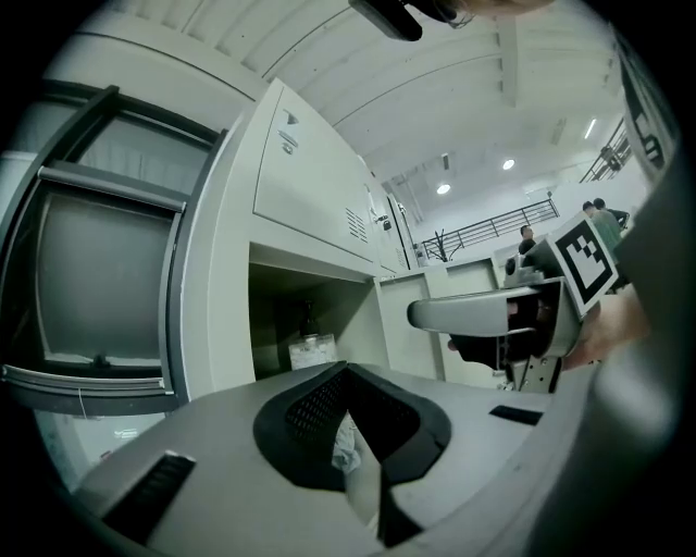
40 centimeters: is the bottle at (312, 347) farther than that from the camera? Yes or no?
no
Which is nearest the camera out of the spot at pixel (451, 229) and the spot at pixel (225, 196)?
the spot at pixel (225, 196)
What is the depth value of the spot at pixel (423, 269)?
30.0 centimeters
